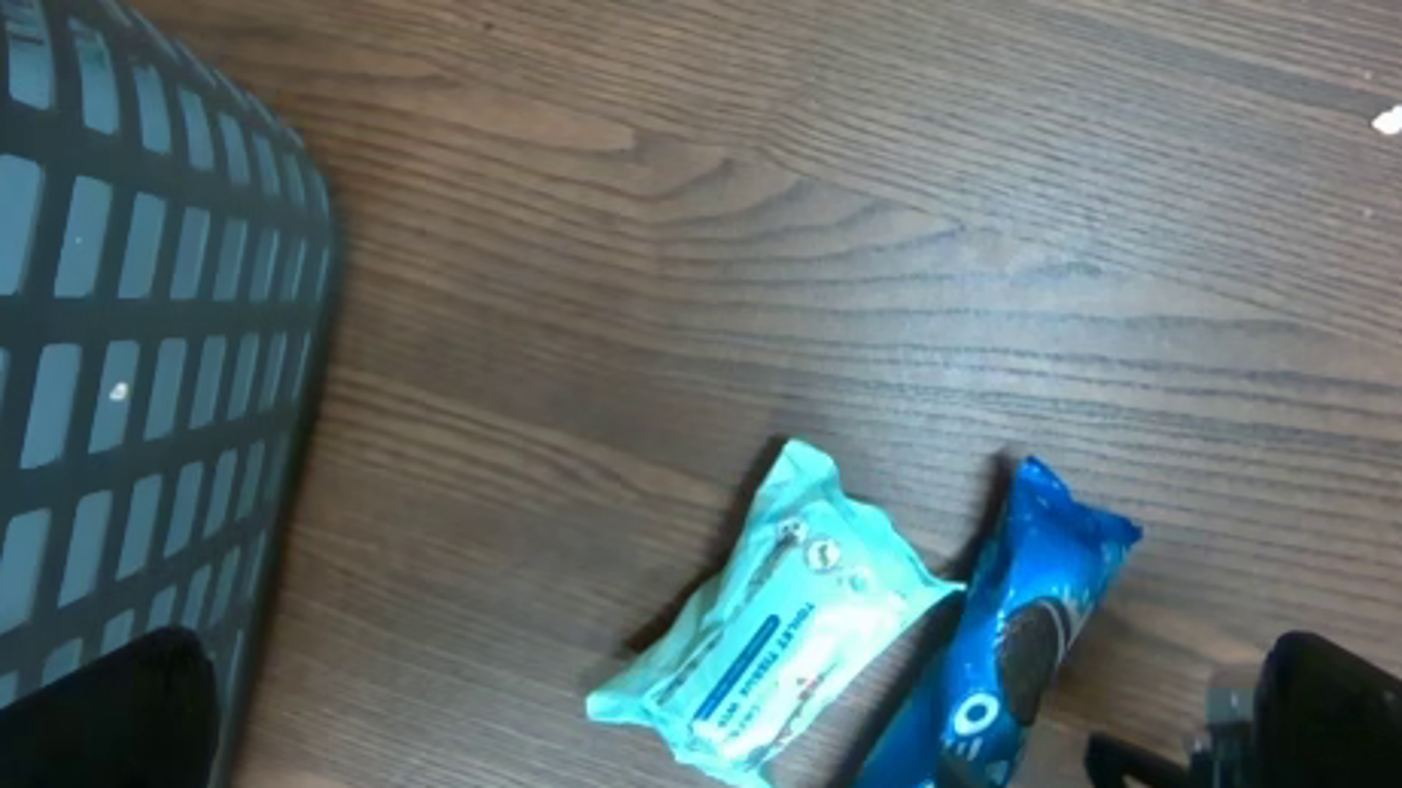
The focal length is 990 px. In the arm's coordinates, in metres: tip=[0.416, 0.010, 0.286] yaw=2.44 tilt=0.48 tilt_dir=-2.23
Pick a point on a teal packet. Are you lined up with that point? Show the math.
Teal packet: pixel (822, 588)
Going straight down, the gripper lands at: (736, 438)
Error right in the picture ≈ 0.032 m
Error up in the picture ≈ -0.052 m
Picture right, in the arm's axes = (cos(yaw), sin(yaw)) = (cos(2.44), sin(2.44)) = (-0.764, 0.645)
Picture up, in the arm's axes = (-sin(yaw), cos(yaw)) = (-0.645, -0.764)
Move = error right × picture right + error up × picture up = 0.032 × (-0.764, 0.645) + (-0.052) × (-0.645, -0.764) = (0.009, 0.060) m
Goal = tip + move = (0.416, 0.010) + (0.009, 0.060) = (0.425, 0.070) m
Distance to move = √(0.009² + 0.060²) = 0.061 m
Lined up (within 0.02 m)? 0.061 ≥ 0.02, so no
